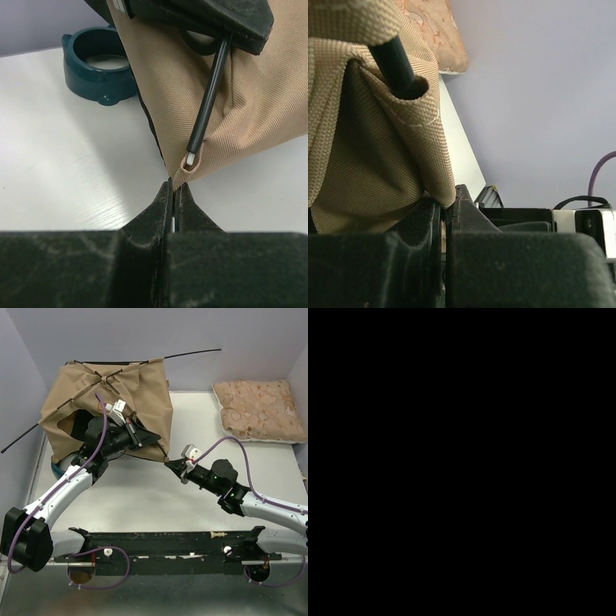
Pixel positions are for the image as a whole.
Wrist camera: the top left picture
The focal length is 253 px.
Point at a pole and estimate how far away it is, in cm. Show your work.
Location: (208, 102)
Edge pixels: (188, 165), (227, 38)
Apparent size = sqrt((227 - 188)^2 + (165 - 38)^2) = 133 px
Actual size: about 6.8 cm
Distance = focal length * actual size / apparent size = 253 * 6.8 / 133 = 12.9 cm
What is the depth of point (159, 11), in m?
0.136
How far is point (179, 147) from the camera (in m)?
0.134
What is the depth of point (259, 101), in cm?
14.4
